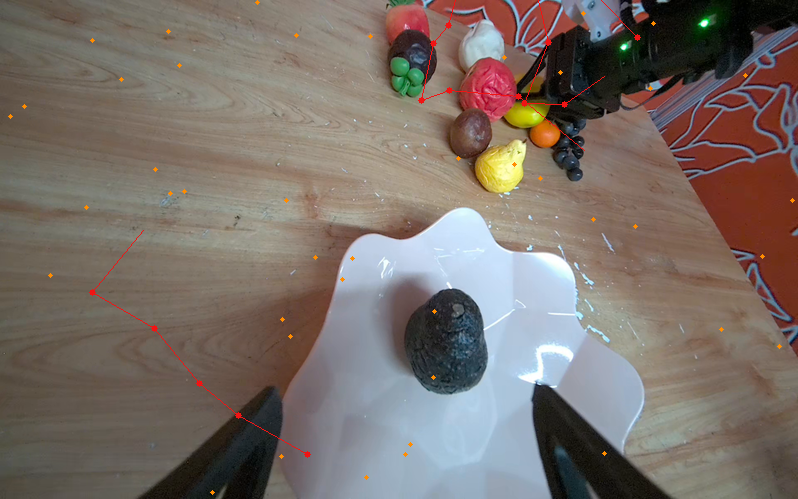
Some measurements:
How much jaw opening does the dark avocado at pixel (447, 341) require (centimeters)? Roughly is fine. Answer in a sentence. I'd estimate 6 centimeters.
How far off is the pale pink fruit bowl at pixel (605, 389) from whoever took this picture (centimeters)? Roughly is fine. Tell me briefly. Depth: 22 centimeters.
